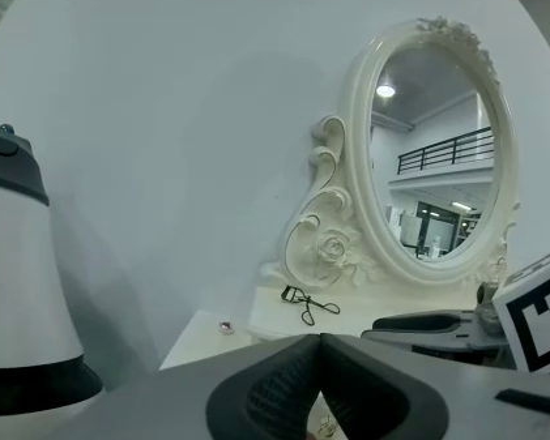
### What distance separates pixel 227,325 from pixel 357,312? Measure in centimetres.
approximately 24.0 centimetres

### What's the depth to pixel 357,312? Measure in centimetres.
approximately 30.1 centimetres

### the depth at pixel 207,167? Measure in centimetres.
approximately 37.9 centimetres

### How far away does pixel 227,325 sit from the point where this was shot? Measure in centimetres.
approximately 34.6 centimetres

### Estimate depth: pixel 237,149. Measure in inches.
approximately 14.8 inches

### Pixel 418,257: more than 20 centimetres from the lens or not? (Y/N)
Y

